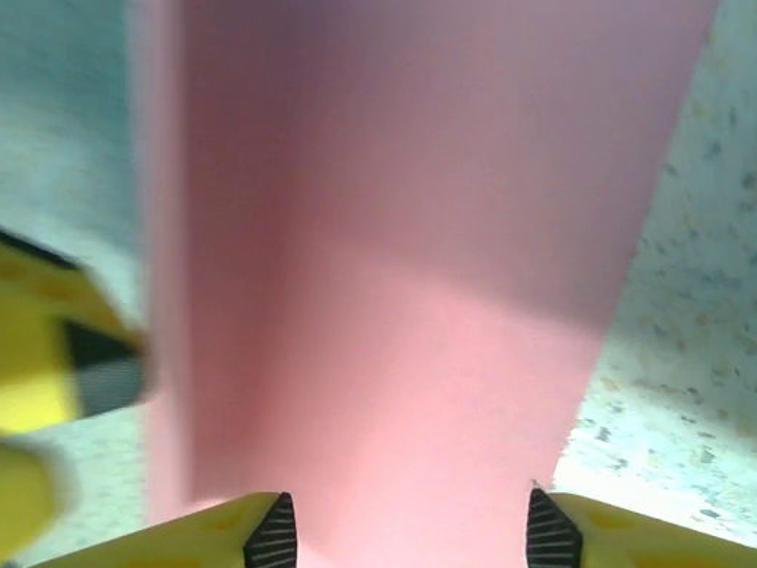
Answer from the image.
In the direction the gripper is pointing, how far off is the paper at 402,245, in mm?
Approximately 64 millimeters.
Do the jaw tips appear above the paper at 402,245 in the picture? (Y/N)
N.
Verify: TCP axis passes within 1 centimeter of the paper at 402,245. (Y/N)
N
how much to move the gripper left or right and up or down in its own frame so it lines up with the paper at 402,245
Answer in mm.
2 millimeters to the left, 24 millimeters up.
